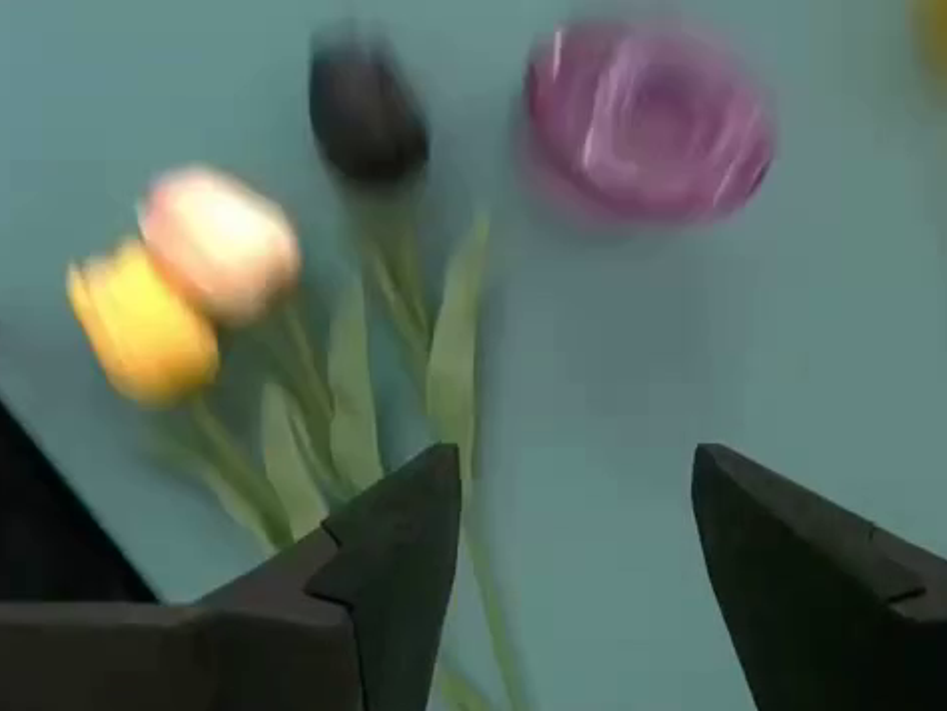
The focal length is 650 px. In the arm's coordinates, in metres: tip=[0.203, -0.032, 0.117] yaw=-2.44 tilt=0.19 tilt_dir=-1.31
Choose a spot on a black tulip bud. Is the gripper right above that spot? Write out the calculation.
Black tulip bud: pixel (364, 102)
Where the gripper would land: (523, 353)
Gap right in the picture ≈ -0.051 m
Gap up in the picture ≈ 0.082 m
Picture right, in the arm's axes = (cos(yaw), sin(yaw)) = (cos(-2.44), sin(-2.44)) = (-0.764, -0.645)
Picture up, in the arm's axes = (-sin(yaw), cos(yaw)) = (0.645, -0.764)
Move = gap right × picture right + gap up × picture up = -0.051 × (-0.764, -0.645) + 0.082 × (0.645, -0.764) = (0.092, -0.030) m
Target = tip + move = (0.203, -0.032) + (0.092, -0.030) = (0.295, -0.062) m
Distance to move = √(0.092² + (-0.030)²) = 0.097 m
Lined up (within 0.02 m)? 0.097 ≥ 0.02, so no
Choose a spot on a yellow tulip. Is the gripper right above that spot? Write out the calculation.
Yellow tulip: pixel (150, 336)
Where the gripper would land: (523, 353)
Gap right in the picture ≈ -0.123 m
Gap up in the picture ≈ 0.011 m
Picture right, in the arm's axes = (cos(yaw), sin(yaw)) = (cos(-2.44), sin(-2.44)) = (-0.764, -0.645)
Picture up, in the arm's axes = (-sin(yaw), cos(yaw)) = (0.645, -0.764)
Move = gap right × picture right + gap up × picture up = -0.123 × (-0.764, -0.645) + 0.011 × (0.645, -0.764) = (0.101, 0.071) m
Target = tip + move = (0.203, -0.032) + (0.101, 0.071) = (0.304, 0.039) m
Distance to move = √(0.101² + 0.071²) = 0.123 m
Lined up (within 0.02 m)? 0.123 ≥ 0.02, so no
